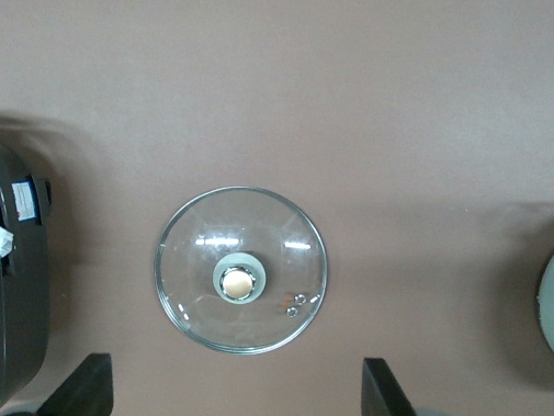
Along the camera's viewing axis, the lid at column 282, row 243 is fifty-nine centimetres out.
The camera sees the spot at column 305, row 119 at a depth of fifty-eight centimetres.
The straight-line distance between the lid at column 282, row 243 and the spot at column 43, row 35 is forty-three centimetres.
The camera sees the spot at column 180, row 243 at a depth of fifty-nine centimetres.
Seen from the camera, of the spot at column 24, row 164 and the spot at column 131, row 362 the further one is the spot at column 131, row 362.
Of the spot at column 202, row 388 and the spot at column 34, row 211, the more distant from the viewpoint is the spot at column 202, row 388.
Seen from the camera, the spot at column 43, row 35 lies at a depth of fifty-six centimetres.
